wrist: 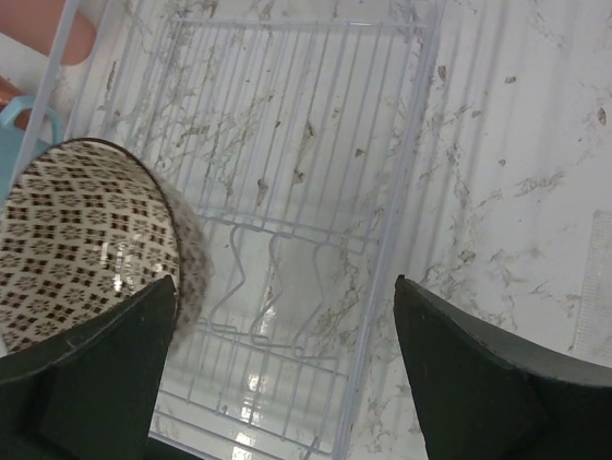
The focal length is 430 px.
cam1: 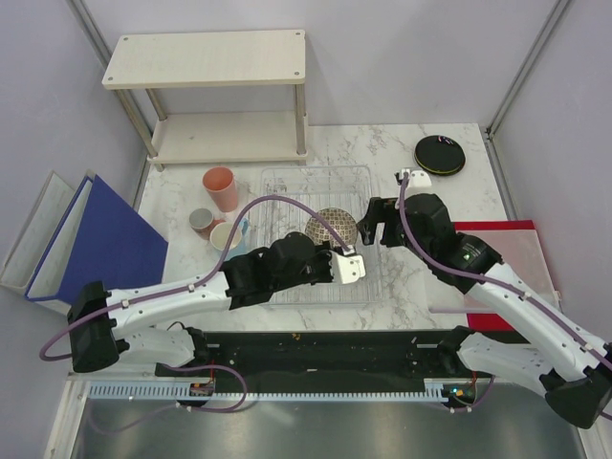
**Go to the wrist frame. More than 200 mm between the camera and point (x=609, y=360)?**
Yes

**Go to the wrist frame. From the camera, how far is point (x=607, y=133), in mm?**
Around 339 mm

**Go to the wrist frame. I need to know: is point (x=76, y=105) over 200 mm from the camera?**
Yes

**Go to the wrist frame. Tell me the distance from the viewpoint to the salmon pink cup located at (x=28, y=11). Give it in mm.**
Around 397 mm

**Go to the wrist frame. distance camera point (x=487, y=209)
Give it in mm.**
Around 352 mm

